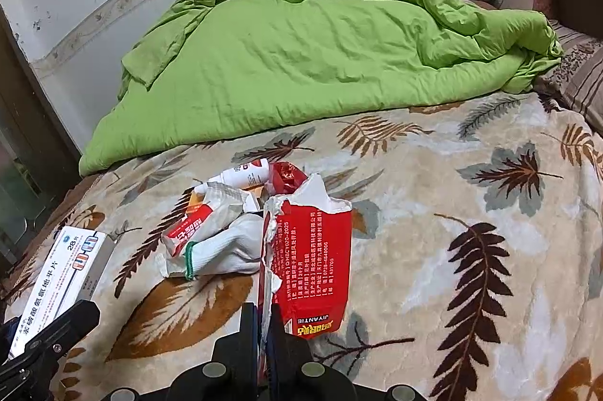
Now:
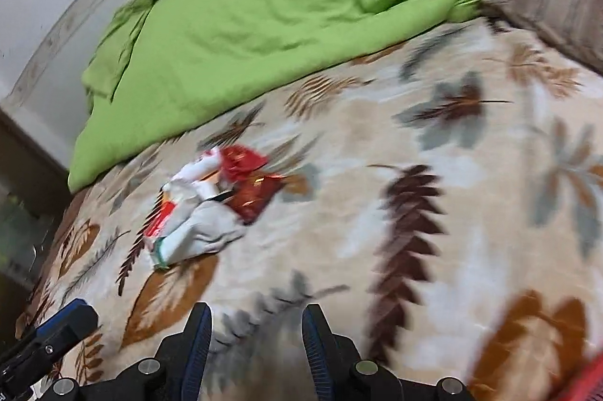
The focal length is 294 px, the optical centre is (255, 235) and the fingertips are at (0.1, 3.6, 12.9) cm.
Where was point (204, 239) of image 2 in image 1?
[242, 255]
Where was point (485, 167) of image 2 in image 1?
[545, 237]
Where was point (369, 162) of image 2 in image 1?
[434, 210]
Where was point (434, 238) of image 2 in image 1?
[502, 299]
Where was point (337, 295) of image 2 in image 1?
[400, 347]
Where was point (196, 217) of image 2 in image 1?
[240, 228]
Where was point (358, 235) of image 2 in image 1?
[423, 285]
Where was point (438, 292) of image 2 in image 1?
[504, 354]
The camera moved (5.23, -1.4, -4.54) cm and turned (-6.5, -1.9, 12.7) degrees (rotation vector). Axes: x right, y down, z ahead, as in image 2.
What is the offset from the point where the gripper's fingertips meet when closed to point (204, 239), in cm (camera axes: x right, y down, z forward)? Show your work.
Same point in image 1: (242, 255)
Lens distortion: small
Corrected for the turn = (242, 255) rotated by (6.5, 1.9, -12.7) degrees = (253, 223)
Disparity in x = 253 - 204 = 49 px
Pixels from centre = 253 - 255 = -2 px
Depth = (focal length * move right - pixels from centre * move ahead) / disparity = (294 * 5.23 - (-2) * (-4.54)) / 49 = (1537.62 - 9.08) / 49 = 1528.54 / 49 = 31.2 cm
Right of the camera = (x - centre x) * depth / focal length = (204 - 255) * 31.2 / 294 = -5.4 cm
Down from the camera = (y - centre y) * depth / focal length = (239 - 235) * 31.2 / 294 = 0.4 cm
From the fingertips = (right, down, depth) - fingertips = (-5.4, 0.4, 31.2) - (0.1, 3.6, 12.9) = (-5.5, -3.2, 18.3) cm
Would the fingertips close on that exact spot? no
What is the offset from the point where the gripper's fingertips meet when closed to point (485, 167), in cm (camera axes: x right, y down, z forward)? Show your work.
Same point in image 1: (545, 237)
Lens distortion: too large to triangulate
Depth by eye ~ 19.7 cm
Right of the camera ~ 20.6 cm
Down from the camera ~ -6.0 cm
From the fingertips = (right, down, depth) - fingertips = (20.6, -6.0, 19.7) - (0.1, 3.6, 12.9) = (20.5, -9.6, 6.8) cm
Would the fingertips close on that exact spot? no
